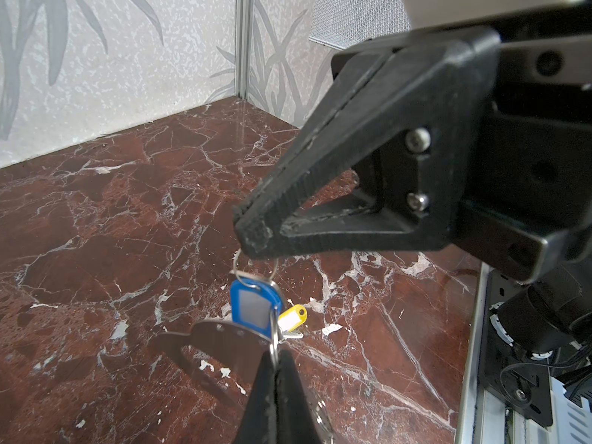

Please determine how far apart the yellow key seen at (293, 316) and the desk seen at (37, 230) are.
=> 0.364 m
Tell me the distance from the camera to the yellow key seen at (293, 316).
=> 0.305 m
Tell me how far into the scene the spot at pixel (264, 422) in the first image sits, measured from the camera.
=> 0.062 m
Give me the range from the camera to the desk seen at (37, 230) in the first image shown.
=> 0.320 m
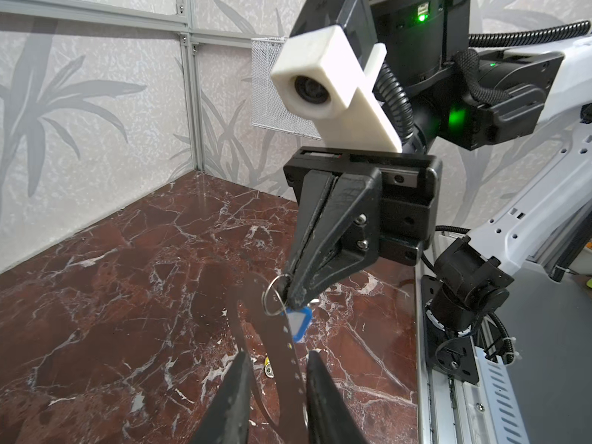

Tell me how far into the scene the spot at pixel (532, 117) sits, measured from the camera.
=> 0.211 m
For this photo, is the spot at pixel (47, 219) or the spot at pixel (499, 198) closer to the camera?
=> The spot at pixel (47, 219)
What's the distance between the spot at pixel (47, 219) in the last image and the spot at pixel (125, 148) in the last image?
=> 0.232 m
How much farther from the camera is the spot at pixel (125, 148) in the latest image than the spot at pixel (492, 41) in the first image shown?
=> 0.552 m
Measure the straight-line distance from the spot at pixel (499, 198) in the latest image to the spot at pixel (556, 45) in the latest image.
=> 0.502 m
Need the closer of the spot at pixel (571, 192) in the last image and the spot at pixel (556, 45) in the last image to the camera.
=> The spot at pixel (556, 45) in the last image
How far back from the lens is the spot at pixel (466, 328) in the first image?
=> 0.362 m
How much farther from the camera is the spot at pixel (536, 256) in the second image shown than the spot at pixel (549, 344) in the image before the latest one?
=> 0.351 m
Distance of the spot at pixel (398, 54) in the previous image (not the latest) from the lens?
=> 0.082 m
